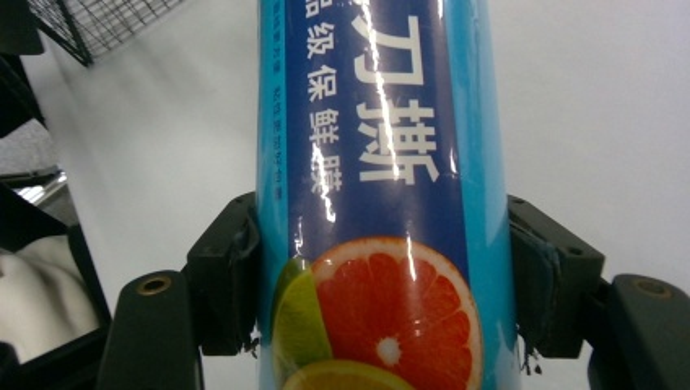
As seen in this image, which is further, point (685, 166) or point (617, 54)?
point (617, 54)

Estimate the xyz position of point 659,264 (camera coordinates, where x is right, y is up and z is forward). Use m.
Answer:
(0.145, -0.032, 0.161)

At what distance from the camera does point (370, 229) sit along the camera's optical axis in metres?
0.06

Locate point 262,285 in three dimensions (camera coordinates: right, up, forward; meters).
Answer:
(-0.017, -0.019, 0.074)

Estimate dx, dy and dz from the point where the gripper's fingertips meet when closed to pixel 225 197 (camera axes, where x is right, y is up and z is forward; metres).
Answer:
(-0.085, 0.005, 0.114)

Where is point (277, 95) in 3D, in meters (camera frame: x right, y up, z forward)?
(-0.014, 0.021, 0.074)

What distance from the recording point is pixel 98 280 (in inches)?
9.34

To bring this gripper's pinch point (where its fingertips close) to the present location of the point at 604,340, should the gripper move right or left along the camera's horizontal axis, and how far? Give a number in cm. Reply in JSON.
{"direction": "right", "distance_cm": 3.9}

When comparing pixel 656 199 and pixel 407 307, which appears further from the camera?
pixel 656 199

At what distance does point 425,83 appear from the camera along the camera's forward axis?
68 millimetres

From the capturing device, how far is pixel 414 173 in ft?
0.22

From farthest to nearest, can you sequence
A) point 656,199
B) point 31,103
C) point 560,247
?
point 31,103
point 656,199
point 560,247

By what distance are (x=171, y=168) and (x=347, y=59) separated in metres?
0.21

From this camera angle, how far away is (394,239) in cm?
6.4

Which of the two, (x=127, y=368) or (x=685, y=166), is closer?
(x=127, y=368)

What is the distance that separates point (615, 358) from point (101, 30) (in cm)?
40.7

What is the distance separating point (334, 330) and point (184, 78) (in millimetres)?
268

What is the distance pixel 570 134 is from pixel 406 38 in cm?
16.7

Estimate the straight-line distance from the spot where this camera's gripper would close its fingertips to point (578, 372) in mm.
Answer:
120

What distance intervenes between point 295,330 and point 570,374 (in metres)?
0.14

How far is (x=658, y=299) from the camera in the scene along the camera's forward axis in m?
0.06

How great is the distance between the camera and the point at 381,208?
0.06m

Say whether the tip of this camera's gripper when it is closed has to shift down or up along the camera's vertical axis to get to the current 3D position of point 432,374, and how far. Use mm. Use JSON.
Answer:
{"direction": "down", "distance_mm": 25}

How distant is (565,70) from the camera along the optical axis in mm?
207

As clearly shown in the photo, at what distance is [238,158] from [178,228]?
5.9 cm

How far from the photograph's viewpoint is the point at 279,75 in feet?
0.24

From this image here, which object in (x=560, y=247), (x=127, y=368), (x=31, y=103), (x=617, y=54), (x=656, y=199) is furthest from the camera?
(x=31, y=103)
